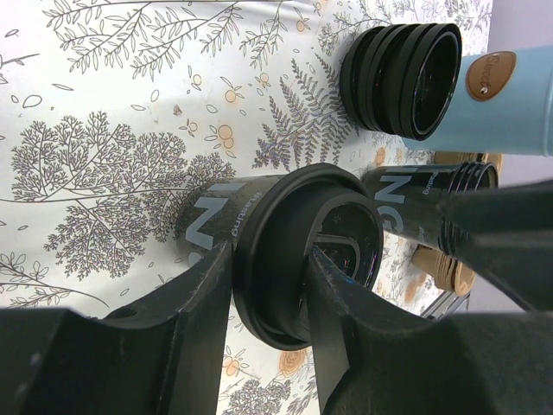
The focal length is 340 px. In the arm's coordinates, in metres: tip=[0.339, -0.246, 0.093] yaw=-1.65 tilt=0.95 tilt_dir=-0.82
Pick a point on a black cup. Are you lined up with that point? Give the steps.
Black cup: pixel (273, 216)
Spot straight below the gripper: (202, 227)
Gap right in the picture ~ -0.001 m
Gap up in the picture ~ 0.017 m
Picture right, in the arm's axes = (cos(yaw), sin(yaw)) = (cos(-1.65), sin(-1.65)) = (-0.079, -0.997)
Picture up, in the arm's axes = (-sin(yaw), cos(yaw)) = (0.997, -0.079)
Move = gap right * picture right + gap up * picture up = -0.001 * (-0.079, -0.997) + 0.017 * (0.997, -0.079) = (0.017, 0.000) m
Target = tip + move = (0.339, -0.246) + (0.017, 0.000) = (0.356, -0.246) m
Length of the move = sqrt(0.017**2 + 0.000**2) = 0.017 m
Lined up (within 0.02 m)? 0.017 < 0.02, so yes
